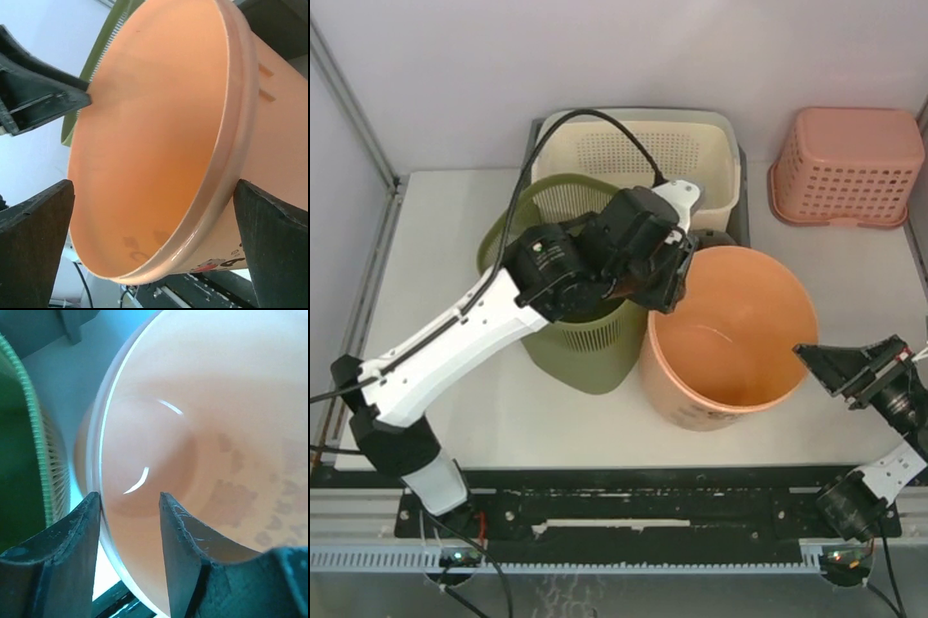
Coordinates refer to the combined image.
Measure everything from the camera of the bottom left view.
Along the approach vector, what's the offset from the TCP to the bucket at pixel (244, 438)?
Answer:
0.113m
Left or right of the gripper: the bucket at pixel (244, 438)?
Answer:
right
